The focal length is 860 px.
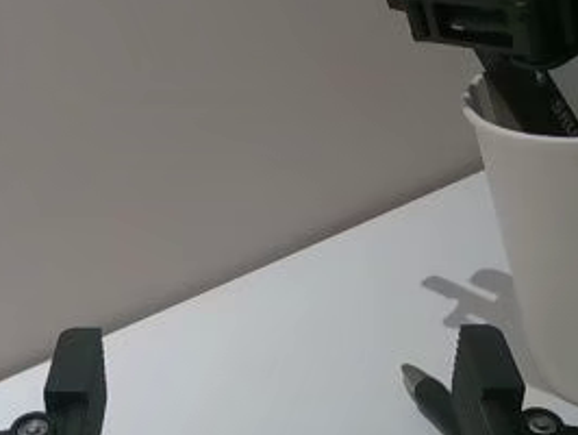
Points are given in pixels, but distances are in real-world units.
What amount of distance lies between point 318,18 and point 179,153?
0.306 ft

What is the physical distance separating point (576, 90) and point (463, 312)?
0.110m

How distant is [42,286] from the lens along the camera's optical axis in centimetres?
39.7

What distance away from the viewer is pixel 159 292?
0.426 metres

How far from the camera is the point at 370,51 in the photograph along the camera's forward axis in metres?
0.430

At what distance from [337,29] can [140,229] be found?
137 mm

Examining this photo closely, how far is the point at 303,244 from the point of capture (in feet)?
1.492

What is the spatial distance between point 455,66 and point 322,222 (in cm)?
10.9

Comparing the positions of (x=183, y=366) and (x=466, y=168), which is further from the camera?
(x=466, y=168)

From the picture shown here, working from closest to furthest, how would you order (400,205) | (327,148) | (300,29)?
(300,29) < (327,148) < (400,205)

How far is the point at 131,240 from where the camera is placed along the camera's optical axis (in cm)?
40.9

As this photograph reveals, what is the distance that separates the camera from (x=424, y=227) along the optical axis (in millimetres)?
442

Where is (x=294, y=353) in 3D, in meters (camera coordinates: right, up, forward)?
(0.002, -0.059, 0.375)

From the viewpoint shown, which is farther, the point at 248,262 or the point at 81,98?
the point at 248,262

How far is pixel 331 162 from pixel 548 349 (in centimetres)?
17.0

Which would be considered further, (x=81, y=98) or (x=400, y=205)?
(x=400, y=205)

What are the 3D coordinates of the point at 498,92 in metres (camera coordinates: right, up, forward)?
(0.073, 0.044, 0.300)

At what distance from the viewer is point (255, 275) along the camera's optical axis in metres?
0.436

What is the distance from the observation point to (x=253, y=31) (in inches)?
15.65

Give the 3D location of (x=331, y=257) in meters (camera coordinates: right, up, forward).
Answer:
(0.021, -0.020, 0.435)

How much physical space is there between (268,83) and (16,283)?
0.151 meters

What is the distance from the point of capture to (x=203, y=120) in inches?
15.87

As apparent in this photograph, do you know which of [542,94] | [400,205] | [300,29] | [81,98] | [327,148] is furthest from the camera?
[400,205]
